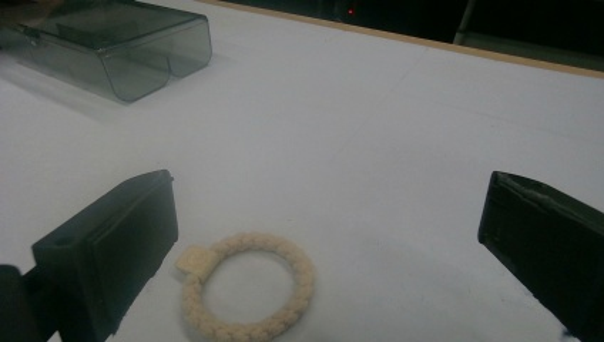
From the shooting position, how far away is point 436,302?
5.48 inches

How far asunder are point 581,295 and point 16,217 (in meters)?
0.241

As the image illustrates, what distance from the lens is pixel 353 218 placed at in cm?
17.6

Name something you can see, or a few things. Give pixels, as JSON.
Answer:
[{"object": "cream ring", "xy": [245, 295]}]

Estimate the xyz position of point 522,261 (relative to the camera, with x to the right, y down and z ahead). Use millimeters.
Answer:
(53, 22, 74)

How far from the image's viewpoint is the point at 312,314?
13.3 cm

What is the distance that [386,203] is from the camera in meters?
0.186

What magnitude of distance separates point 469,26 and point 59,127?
1672 mm

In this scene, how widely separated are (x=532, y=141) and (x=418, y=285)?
0.176 m

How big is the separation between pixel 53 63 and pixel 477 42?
1.665 metres

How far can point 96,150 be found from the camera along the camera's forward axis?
219mm

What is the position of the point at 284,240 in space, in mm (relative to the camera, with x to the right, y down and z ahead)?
(-9, 35, 156)

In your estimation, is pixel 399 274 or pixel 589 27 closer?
pixel 399 274

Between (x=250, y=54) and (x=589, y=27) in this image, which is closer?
(x=250, y=54)

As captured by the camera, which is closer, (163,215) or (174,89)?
(163,215)

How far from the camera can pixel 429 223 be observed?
6.88 inches

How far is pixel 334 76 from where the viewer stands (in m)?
0.327

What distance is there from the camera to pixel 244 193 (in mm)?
190
